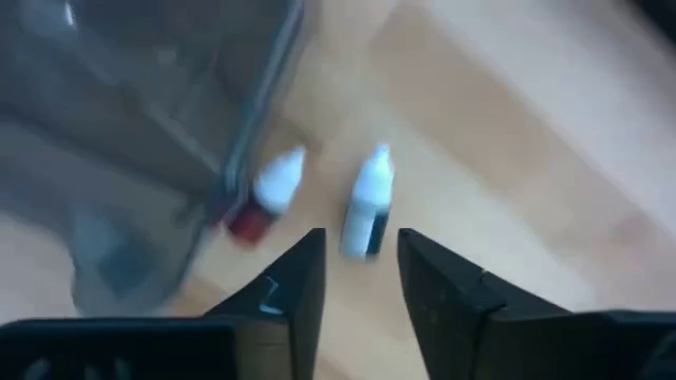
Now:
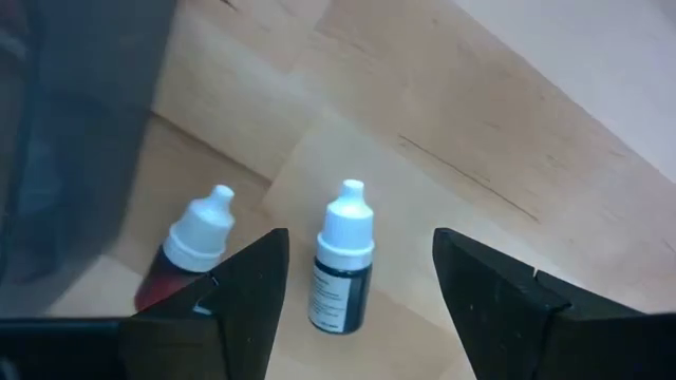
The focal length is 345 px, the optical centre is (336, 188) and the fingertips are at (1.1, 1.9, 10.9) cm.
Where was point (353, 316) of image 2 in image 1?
[377, 243]
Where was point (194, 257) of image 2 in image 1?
[273, 201]
